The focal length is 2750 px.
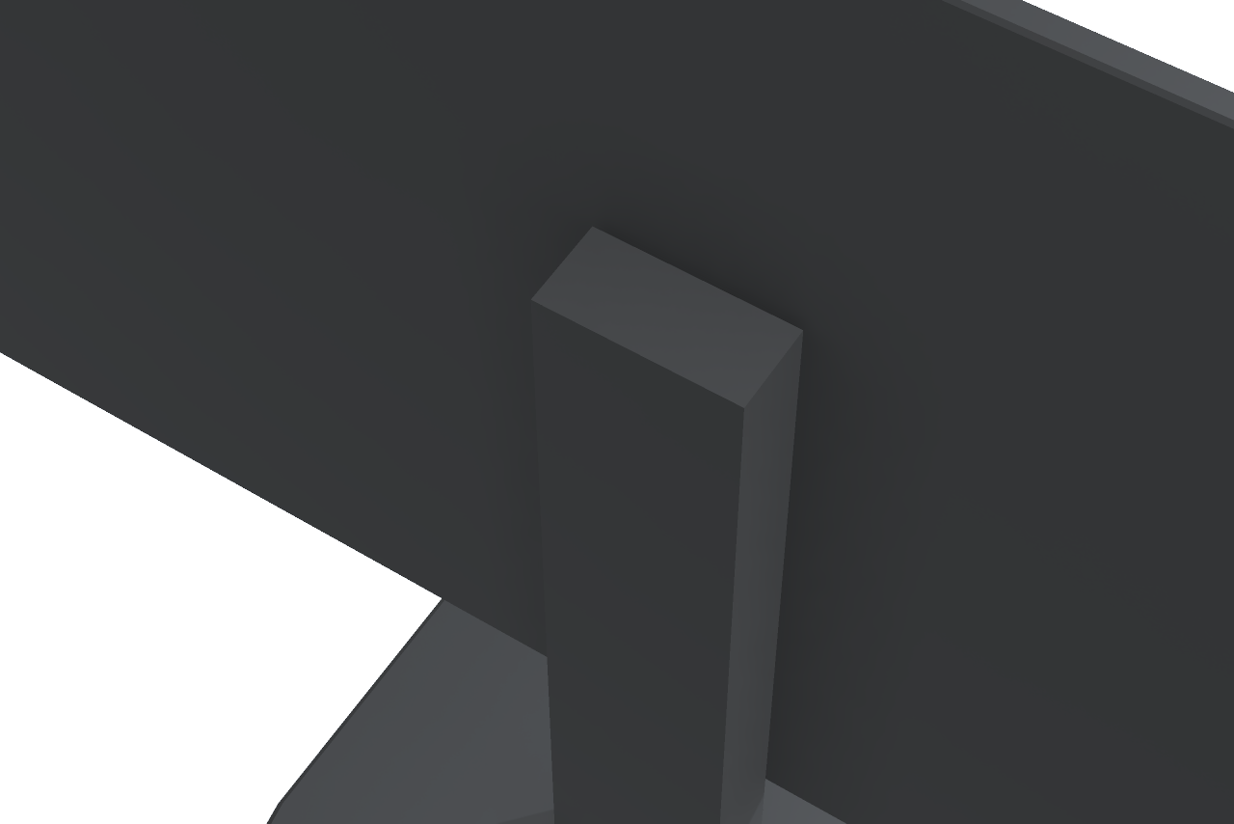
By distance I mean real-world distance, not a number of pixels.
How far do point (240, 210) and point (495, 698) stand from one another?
21.4 centimetres

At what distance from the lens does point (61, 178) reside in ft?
2.471

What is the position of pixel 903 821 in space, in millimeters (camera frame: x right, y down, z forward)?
(77, 110, 743)

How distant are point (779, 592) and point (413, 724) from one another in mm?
202

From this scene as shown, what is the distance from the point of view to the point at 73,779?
2.802ft

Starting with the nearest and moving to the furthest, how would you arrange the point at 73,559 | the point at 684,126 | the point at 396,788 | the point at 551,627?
the point at 684,126 → the point at 551,627 → the point at 396,788 → the point at 73,559

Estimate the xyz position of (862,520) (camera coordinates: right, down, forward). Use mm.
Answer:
(58, 25, 647)

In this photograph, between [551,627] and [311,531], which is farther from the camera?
[311,531]

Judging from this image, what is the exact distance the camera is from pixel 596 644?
71.0 cm

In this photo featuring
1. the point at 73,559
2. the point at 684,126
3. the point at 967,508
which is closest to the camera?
the point at 684,126

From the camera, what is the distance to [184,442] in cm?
83.0

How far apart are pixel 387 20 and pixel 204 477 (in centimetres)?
33.9

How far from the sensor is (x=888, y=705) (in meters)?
0.703

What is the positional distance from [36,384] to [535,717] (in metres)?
0.221

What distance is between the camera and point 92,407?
0.938 m

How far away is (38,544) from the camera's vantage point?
0.905 m

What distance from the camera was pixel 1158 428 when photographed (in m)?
0.560

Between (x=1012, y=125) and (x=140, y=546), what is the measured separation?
460 mm

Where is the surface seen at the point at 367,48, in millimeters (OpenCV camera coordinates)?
(-56, -82, 623)

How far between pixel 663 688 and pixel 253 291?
0.503 feet

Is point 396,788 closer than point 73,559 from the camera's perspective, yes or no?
Yes

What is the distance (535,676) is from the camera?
2.833 feet

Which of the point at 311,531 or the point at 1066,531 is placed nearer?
the point at 1066,531
